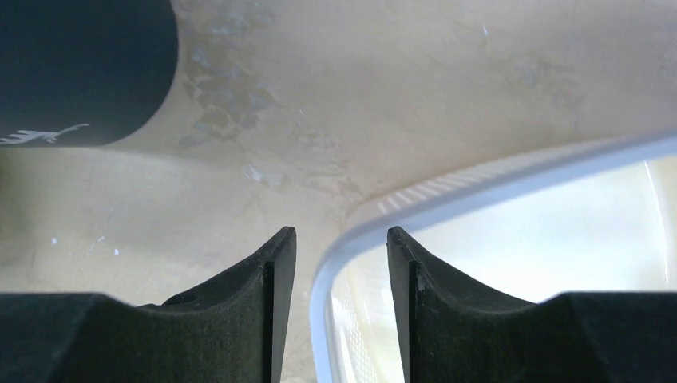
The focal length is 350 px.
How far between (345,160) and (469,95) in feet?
0.482

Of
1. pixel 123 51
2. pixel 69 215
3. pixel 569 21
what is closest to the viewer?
pixel 123 51

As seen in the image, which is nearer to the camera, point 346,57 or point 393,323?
point 346,57

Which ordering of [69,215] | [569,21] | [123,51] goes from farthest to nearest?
[69,215] > [569,21] > [123,51]

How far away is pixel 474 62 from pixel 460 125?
2.60 inches

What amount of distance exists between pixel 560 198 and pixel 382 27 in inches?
10.45

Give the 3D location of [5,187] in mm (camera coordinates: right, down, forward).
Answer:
(-378, -10, 378)

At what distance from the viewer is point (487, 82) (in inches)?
14.11

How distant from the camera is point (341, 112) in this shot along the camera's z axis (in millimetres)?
364

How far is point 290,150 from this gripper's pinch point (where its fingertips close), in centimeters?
23.7

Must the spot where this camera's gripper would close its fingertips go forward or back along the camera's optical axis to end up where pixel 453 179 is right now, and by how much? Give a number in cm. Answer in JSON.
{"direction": "forward", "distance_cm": 21.7}

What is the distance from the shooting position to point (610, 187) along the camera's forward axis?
1.217 feet

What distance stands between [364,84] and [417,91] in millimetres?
56

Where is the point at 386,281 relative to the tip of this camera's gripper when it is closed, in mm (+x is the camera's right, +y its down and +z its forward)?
(48, 80, 238)

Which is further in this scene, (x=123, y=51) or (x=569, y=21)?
(x=569, y=21)

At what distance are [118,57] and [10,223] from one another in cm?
26.0

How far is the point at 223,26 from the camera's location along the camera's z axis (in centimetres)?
35.4

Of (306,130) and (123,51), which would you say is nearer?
(123,51)

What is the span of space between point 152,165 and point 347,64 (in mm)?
237

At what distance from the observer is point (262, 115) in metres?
0.366

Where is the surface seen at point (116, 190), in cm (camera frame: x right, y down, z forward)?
(-25.3, -0.7, 37.8)

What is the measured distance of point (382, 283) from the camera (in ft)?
1.272

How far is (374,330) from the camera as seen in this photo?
1.295ft

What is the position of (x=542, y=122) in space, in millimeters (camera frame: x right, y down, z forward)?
(210, -78, 363)

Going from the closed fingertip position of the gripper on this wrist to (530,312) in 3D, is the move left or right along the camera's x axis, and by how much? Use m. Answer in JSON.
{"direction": "right", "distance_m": 0.024}

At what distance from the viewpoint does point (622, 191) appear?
0.371 m

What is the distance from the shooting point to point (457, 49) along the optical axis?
1.163ft
